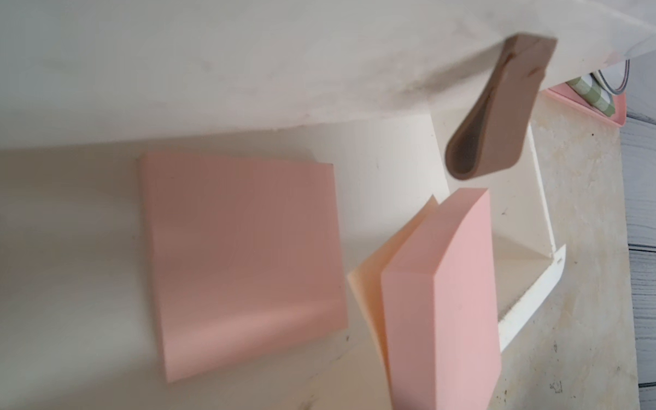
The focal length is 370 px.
<question>Estimate how far the point at 8,297 lies from the point at 237,302 in the physical scene.</question>
<answer>7.0 cm</answer>
<question>Estimate how far the point at 547,136 lies from the point at 487,87 in the physical scene.</question>
<answer>34.9 cm</answer>
<question>Estimate how far the point at 265,309 lies from the point at 602,206 in the physical scene.</question>
<answer>48.8 cm</answer>
